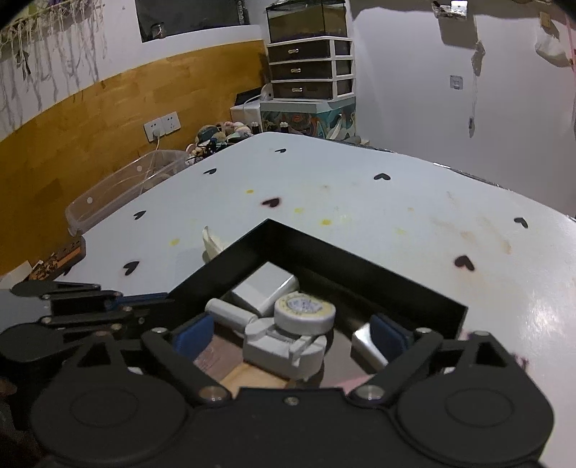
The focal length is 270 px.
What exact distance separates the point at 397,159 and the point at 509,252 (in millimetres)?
295

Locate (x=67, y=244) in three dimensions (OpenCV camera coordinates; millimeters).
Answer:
(-457, -9, 396)

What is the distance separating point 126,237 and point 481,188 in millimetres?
636

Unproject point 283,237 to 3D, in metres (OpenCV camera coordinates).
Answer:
(-0.010, -0.012, 0.258)

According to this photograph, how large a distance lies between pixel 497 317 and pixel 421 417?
0.830 feet

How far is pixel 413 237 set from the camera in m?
0.319

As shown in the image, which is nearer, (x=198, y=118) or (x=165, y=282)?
(x=165, y=282)

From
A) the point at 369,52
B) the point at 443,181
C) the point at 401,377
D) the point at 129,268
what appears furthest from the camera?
the point at 369,52

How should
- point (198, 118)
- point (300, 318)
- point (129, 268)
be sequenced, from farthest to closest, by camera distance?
point (198, 118) > point (129, 268) > point (300, 318)

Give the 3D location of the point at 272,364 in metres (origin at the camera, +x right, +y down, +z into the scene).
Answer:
(-0.015, 0.084, 0.183)

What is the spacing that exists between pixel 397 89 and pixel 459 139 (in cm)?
34.0

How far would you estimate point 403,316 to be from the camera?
0.680 ft

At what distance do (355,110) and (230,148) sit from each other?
0.780 m

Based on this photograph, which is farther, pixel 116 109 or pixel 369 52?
pixel 369 52

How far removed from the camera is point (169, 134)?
1040mm

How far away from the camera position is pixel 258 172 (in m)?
0.508

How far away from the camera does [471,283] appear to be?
250mm

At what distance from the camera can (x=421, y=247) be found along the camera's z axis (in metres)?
0.303

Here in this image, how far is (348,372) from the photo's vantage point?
0.665 feet

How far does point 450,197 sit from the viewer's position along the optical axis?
0.377 m

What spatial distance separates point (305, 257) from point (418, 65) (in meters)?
1.066

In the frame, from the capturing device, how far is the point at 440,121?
90.6 centimetres

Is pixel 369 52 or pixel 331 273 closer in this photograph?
pixel 331 273
